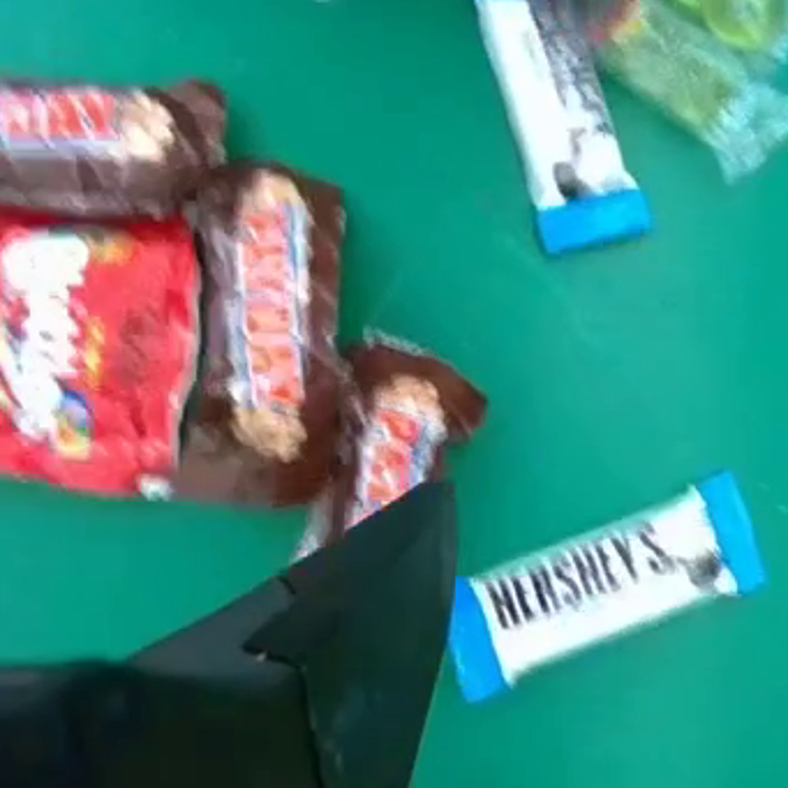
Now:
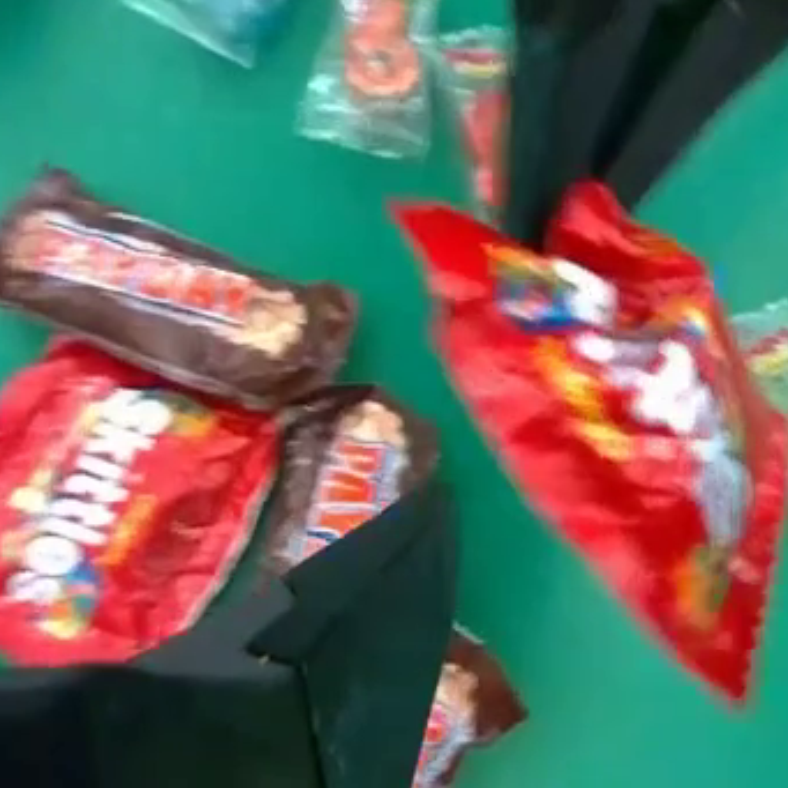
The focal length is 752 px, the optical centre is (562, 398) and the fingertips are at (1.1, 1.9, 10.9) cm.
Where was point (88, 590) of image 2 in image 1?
[81, 412]
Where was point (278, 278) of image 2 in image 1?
[135, 86]
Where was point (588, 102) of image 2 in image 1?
out of view
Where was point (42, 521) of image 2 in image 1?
[18, 367]
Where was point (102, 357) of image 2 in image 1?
[6, 210]
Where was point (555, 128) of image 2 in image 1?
out of view
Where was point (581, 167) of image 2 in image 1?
out of view
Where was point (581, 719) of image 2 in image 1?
[544, 401]
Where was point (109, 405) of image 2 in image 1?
[31, 252]
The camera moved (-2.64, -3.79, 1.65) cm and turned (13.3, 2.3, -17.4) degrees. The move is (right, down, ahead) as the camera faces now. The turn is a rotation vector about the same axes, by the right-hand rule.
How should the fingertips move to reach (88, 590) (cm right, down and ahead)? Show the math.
Match in image 1: (81, 412)
Lens distortion: small
With the camera's turn undone = (81, 412) rotated by (-13.3, -2.3, 17.4) degrees = (25, 433)
Shift in y = 433 - 590 = -157 px
Pixels from centre = 433 - 398 = 35 px
Depth = (focal length · move down - pixels from centre · move ahead) / shift = (752 · (-3.79) - 35 · 1.65) / (-157) = (-2850.08 - 57.75) / (-157) = -2907.83 / (-157) = 18.5 cm
Right of the camera ≈ -11.8 cm
Down from the camera ≈ 4.8 cm
From the fingertips = (right, down, depth) - fingertips = (-11.8, 4.8, 18.5) - (1.1, 1.9, 10.9) = (-12.9, 2.9, 7.6) cm
If I closed now, would that point be between the fingertips? no
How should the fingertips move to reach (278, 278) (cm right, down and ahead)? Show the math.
Match in image 1: (135, 86)
Lens distortion: small
With the camera's turn undone = (135, 86) rotated by (-13.3, -2.3, 17.4) degrees = (213, 162)
Shift in y = 162 - 278 = -116 px
Pixels from centre = 162 - 398 = -236 px
Depth = (focal length · move down - pixels from centre · move ahead) / shift = (752 · (-3.79) - (-236) · 1.65) / (-116) = (-2850.08 - (-389.4)) / (-116) = -2460.68 / (-116) = 21.2 cm
Right of the camera = (x - centre x) · depth / focal length = (278 - 562) · 21.2 / 752 = -8.0 cm
Down from the camera = (y - centre y) · depth / focal length = (278 - 398) · 21.2 / 752 = -3.4 cm
From the fingertips = (right, down, depth) - fingertips = (-8.0, -3.4, 21.2) - (1.1, 1.9, 10.9) = (-9.1, -5.3, 10.3) cm
If I closed now, would that point be between the fingertips? no
